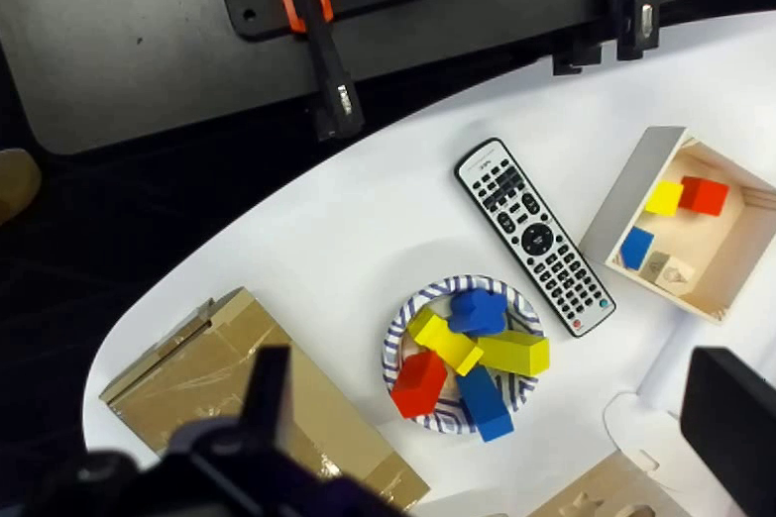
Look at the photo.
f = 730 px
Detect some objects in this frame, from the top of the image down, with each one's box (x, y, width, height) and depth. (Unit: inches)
- remote control: [456, 138, 159, 200], 25.1 in
- red block: [679, 176, 50, 40], 26.1 in
- yellow block: [644, 181, 39, 35], 26.0 in
- blue block: [620, 227, 34, 43], 26.5 in
- natural wooden block: [639, 252, 56, 44], 26.7 in
- striped bowl: [381, 275, 163, 160], 26.8 in
- brown cardboard box: [100, 288, 328, 221], 23.9 in
- blue block: [449, 289, 57, 47], 24.9 in
- yellow block: [407, 307, 76, 68], 25.4 in
- yellow block: [477, 330, 73, 46], 25.3 in
- red block: [390, 352, 57, 66], 24.9 in
- blue block: [457, 366, 56, 76], 25.8 in

